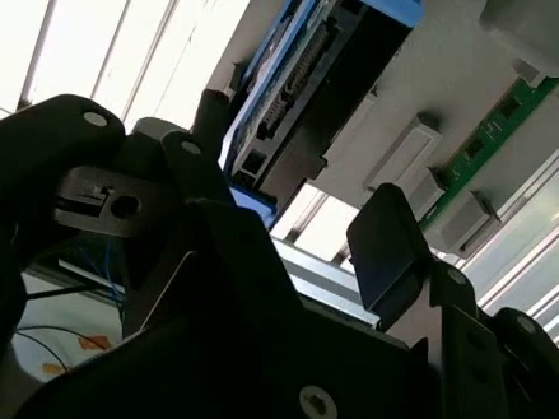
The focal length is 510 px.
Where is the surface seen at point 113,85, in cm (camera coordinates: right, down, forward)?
(-10.2, -7.6, 30.6)

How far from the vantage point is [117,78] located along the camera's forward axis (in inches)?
11.94

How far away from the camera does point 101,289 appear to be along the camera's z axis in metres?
1.293

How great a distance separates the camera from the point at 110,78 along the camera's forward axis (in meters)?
0.303

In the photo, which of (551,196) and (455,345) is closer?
(455,345)

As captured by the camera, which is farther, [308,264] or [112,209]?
[308,264]

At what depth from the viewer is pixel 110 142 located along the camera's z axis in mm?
103

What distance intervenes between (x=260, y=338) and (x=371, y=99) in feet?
0.785

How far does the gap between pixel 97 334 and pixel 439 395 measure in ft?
4.803

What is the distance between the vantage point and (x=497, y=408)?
0.082 metres

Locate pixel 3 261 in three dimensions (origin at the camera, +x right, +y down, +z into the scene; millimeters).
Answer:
(-38, 7, 67)

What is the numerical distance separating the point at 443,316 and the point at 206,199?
0.051 m

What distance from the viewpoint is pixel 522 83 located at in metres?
0.284

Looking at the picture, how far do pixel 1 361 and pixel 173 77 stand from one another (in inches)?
10.17

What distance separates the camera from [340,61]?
0.459ft

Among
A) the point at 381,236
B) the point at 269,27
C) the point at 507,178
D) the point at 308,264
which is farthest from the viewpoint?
the point at 308,264

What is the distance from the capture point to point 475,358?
0.298 ft

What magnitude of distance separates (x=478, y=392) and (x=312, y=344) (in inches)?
1.20

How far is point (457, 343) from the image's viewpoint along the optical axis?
0.092 metres

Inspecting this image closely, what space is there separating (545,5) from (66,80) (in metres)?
0.265

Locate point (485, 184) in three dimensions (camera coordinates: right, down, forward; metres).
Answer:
(0.133, -0.017, 0.328)

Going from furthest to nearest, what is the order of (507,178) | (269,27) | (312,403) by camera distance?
1. (507,178)
2. (269,27)
3. (312,403)

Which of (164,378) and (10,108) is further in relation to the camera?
(10,108)
